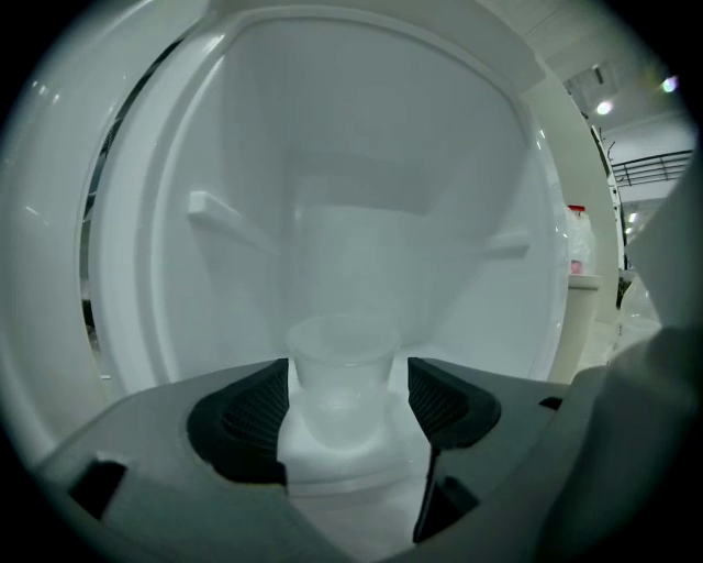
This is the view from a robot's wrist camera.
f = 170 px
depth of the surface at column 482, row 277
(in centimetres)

~15.5 cm

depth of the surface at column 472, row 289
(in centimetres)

~17.0 cm

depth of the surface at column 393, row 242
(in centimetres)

~21.9 cm

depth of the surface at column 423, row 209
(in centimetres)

~21.6 cm

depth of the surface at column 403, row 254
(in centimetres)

~22.2 cm

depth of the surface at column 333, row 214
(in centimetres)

~20.1 cm

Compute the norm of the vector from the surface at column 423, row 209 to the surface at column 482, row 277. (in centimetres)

~12.3 cm

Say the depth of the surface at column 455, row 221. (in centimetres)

~18.3 cm

